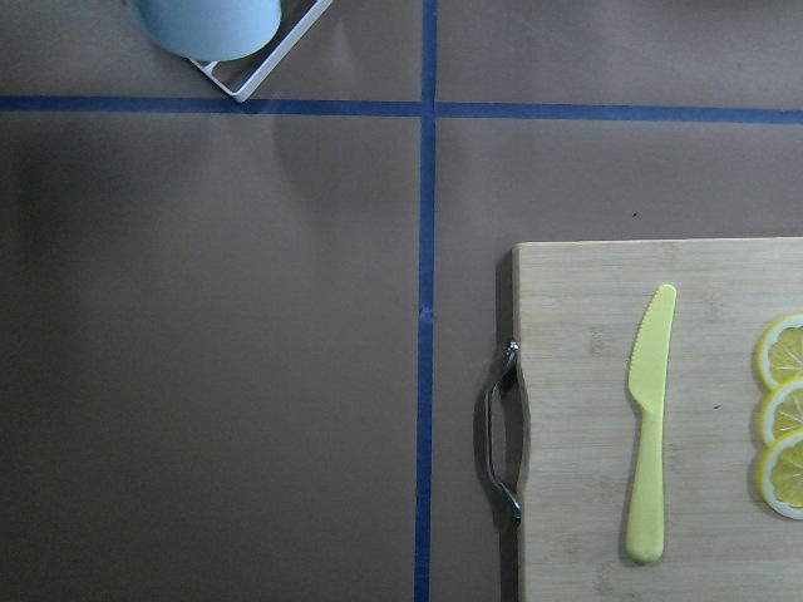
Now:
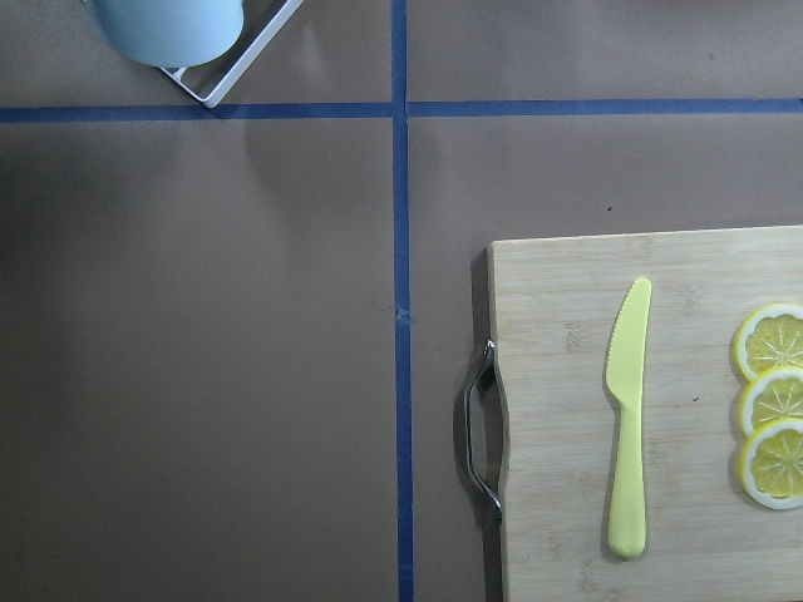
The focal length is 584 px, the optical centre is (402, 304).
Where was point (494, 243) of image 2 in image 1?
[520, 245]
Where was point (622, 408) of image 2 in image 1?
[644, 413]
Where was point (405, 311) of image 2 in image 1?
[429, 310]
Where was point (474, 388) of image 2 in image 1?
[496, 388]
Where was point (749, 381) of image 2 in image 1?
[771, 391]
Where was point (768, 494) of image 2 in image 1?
[787, 504]
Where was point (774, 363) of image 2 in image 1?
[796, 373]
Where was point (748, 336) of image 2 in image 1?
[771, 346]
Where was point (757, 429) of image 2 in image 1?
[777, 438]
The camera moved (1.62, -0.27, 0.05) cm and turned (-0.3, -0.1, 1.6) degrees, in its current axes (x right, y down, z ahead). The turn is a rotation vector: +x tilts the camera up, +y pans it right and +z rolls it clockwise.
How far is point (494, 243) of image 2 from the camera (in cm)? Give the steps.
In image 1: (520, 245)
Lens distortion: small
With the camera's turn undone = (520, 245) rotated by (0.3, 0.1, -1.6) degrees = (519, 239)
Shift in x = 519 - 494 = 25 px
Pixels from centre = 519 - 402 = 117 px
Depth = (focal length * move right - pixels from centre * move ahead) / shift = (584 * 1.62 - 117 * 0.05) / 25 = (946.08 - 5.85) / 25 = 940.23 / 25 = 37.6 cm
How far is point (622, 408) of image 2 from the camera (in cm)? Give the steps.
In image 1: (644, 413)
Lens distortion: small
With the camera's turn undone = (644, 413) rotated by (0.3, 0.1, -1.6) degrees = (648, 403)
Shift in x = 648 - 622 = 26 px
Pixels from centre = 648 - 402 = 246 px
Depth = (focal length * move right - pixels from centre * move ahead) / shift = (584 * 1.62 - 246 * 0.05) / 26 = (946.08 - 12.3) / 26 = 933.78 / 26 = 35.9 cm
